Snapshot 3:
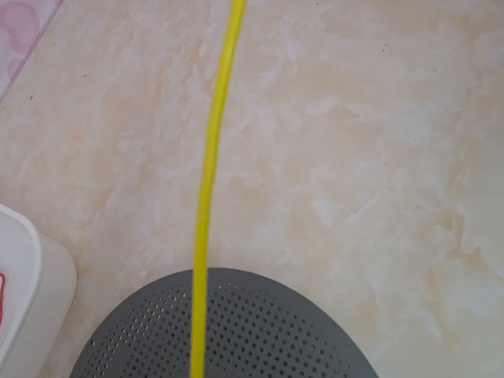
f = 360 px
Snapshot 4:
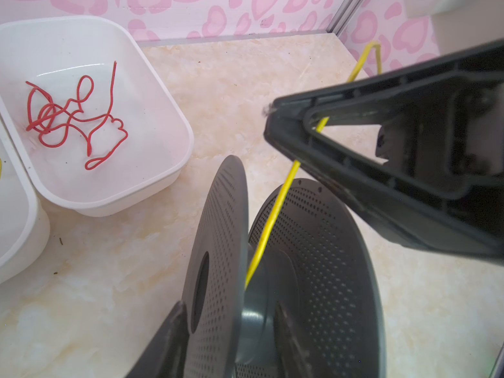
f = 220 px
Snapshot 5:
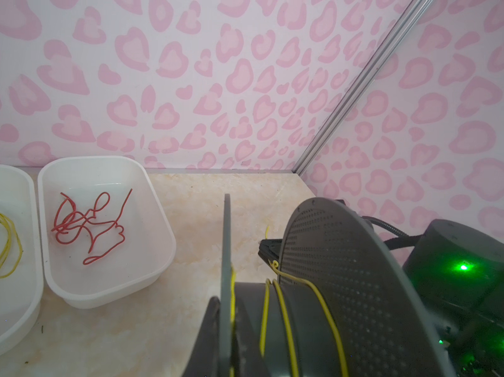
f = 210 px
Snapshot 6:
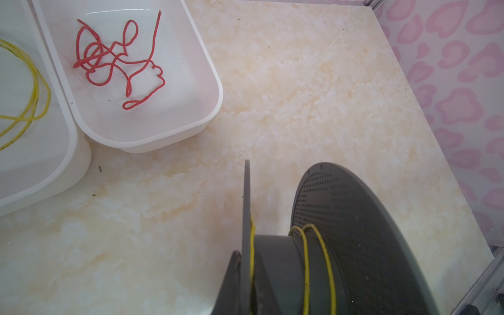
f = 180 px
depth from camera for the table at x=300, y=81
15.1 inches.
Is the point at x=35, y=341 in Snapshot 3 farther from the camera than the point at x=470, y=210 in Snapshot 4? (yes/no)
Yes.
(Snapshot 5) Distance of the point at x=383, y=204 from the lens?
27.4 inches.
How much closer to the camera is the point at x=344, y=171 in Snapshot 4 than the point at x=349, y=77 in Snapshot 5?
23.6 inches.
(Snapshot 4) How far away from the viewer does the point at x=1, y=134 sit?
7.0 inches.
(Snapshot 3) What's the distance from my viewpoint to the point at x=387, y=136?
11.8 inches.
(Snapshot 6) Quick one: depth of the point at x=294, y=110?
14.2 inches.
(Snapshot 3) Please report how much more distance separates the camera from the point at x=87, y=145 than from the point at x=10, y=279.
2.0 inches.
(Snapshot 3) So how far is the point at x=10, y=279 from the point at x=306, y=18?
14.5 inches.
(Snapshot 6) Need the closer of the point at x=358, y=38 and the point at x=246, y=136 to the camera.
The point at x=246, y=136.
